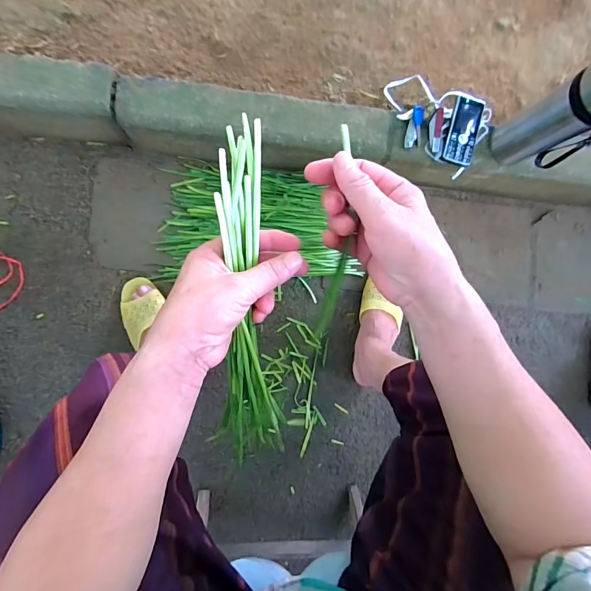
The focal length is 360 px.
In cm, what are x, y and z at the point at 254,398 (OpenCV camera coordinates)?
(-4.1, 10.3, 35.9)

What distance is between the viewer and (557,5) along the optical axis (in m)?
0.81

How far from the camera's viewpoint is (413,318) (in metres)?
0.28

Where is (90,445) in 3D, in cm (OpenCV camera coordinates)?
(-13.9, 10.2, 24.3)

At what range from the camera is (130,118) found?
0.65m

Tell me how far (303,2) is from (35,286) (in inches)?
31.54

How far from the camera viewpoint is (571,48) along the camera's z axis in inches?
30.94

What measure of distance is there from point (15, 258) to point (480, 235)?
1014 millimetres

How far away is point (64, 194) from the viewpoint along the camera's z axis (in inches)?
29.43

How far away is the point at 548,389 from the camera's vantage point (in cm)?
82.9

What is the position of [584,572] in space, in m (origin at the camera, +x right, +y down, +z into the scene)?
(0.180, 0.173, 0.223)

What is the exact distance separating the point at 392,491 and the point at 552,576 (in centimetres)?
22.7

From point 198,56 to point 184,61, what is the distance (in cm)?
3.0

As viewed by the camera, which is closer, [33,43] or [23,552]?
[23,552]

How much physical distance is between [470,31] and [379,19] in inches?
8.05

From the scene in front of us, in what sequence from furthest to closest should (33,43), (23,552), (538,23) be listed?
(538,23) > (33,43) > (23,552)

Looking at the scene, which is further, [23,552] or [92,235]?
[92,235]

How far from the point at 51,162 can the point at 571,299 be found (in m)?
1.21

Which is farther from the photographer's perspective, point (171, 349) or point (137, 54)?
point (137, 54)

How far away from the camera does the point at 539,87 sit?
0.77m

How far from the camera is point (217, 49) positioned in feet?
2.31

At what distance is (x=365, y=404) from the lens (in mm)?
788

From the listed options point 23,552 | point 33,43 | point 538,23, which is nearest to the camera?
point 23,552
